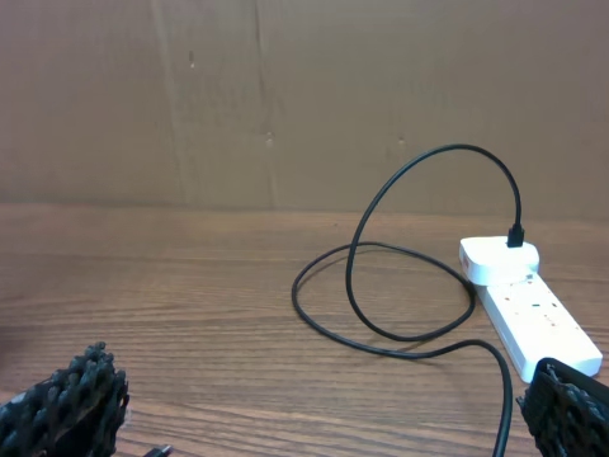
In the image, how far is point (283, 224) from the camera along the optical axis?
0.60 metres

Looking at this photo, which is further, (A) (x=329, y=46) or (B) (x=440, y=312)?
(A) (x=329, y=46)

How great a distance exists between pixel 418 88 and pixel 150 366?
0.45m

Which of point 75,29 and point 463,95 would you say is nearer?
point 463,95

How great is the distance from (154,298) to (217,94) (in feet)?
0.99

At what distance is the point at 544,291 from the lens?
36.8 centimetres

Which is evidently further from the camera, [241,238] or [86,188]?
[86,188]

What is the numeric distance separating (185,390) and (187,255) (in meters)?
0.23

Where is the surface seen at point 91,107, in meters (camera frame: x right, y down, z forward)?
(-0.318, -0.182, 0.637)

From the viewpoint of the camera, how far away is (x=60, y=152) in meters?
0.68

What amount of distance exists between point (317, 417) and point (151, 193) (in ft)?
1.64

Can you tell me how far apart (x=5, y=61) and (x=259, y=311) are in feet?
1.82

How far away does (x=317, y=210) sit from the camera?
0.64 meters

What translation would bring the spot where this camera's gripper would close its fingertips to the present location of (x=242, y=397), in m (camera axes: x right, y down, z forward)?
(-0.053, 0.096, 0.227)

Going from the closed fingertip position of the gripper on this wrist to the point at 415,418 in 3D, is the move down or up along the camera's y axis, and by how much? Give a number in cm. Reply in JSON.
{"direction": "down", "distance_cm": 10.2}

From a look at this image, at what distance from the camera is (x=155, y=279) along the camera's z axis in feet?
1.59

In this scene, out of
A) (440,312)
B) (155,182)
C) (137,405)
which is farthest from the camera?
(155,182)

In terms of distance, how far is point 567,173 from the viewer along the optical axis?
1.764 feet

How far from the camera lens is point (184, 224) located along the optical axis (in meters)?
0.62

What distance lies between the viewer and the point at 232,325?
40.0 centimetres

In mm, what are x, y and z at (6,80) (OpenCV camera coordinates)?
(-446, -223, 645)

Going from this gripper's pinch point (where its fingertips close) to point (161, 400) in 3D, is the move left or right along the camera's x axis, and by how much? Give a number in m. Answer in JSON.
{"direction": "left", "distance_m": 0.116}

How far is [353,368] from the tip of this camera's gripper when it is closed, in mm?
260

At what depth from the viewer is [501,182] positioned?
1.844ft

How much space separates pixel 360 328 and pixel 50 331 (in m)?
0.30

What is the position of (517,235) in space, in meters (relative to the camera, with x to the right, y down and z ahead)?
(0.204, 0.007, 0.382)

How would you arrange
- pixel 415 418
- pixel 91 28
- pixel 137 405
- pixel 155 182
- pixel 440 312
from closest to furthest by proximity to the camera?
pixel 415 418
pixel 137 405
pixel 440 312
pixel 91 28
pixel 155 182
